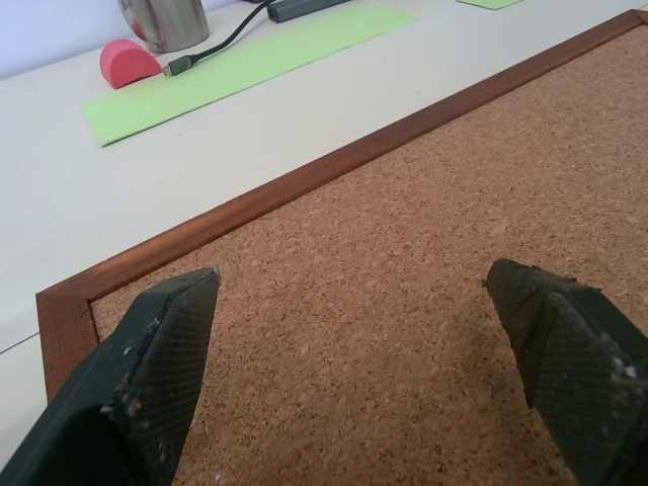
From the viewpoint of this photo, the surface at column 453, row 84 is 0.259 metres away.
Between the surface at column 453, row 84 and the surface at column 520, row 172, the distance is 0.117 metres.
The estimated depth of the surface at column 311, row 412 from the camera is 0.111 metres.
The surface at column 353, row 367 lies at roughly 0.119 metres from the camera.
